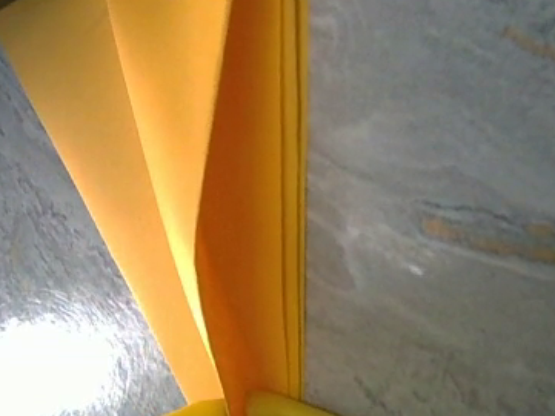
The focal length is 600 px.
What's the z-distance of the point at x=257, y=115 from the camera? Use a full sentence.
The distance from the camera to the point at x=257, y=115 is 8.3 cm.

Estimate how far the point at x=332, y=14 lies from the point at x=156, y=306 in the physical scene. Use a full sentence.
Measured in 3D, the distance from the point at x=156, y=306 to the point at x=332, y=14 is 6.4 cm.

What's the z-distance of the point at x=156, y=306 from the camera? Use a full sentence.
The camera is separated from the point at x=156, y=306 by 11.1 cm.

